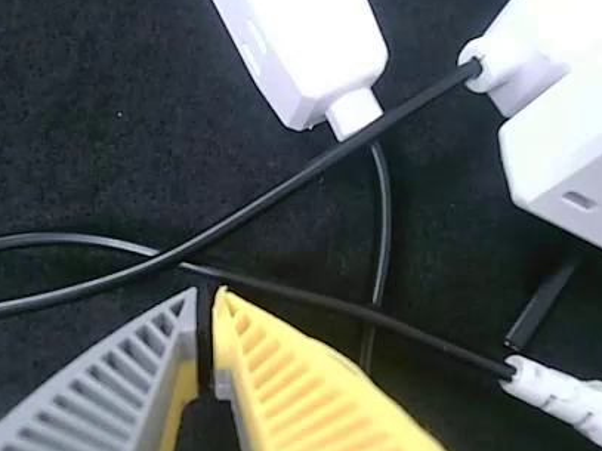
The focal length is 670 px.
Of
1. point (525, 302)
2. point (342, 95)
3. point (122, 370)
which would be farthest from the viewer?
point (525, 302)

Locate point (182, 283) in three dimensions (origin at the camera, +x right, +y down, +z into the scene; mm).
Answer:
(-25, 12, 141)

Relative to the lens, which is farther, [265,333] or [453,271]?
[453,271]

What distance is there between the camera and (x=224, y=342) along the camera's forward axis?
0.116 m

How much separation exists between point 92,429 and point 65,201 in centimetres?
6.5

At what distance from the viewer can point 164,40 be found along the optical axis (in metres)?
0.147

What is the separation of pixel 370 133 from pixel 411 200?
25mm

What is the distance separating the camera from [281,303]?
5.63 inches

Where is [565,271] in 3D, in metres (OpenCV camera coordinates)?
(0.056, 0.010, 0.151)

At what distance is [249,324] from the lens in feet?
0.389

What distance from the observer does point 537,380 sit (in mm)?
133

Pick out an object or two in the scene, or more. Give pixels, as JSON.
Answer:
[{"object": "thin cord", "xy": [373, 320]}]

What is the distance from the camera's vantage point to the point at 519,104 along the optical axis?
0.137 m

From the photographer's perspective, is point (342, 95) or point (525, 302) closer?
point (342, 95)

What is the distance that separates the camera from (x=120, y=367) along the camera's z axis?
103mm

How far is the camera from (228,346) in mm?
115

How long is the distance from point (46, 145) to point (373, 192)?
0.072m
